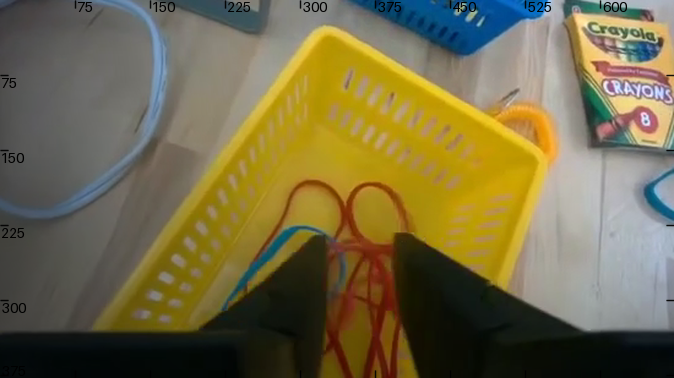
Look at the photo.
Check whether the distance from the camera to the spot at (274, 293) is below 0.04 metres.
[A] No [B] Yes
A
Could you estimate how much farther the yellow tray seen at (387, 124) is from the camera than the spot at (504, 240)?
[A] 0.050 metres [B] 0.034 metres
B
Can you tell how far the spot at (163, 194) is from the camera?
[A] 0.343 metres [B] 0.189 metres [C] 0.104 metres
B
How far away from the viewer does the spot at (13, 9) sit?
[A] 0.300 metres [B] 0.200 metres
B
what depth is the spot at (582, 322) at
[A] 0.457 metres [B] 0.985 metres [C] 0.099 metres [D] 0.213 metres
D
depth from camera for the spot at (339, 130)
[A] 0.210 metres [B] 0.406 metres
A
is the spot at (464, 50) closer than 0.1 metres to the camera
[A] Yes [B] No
B
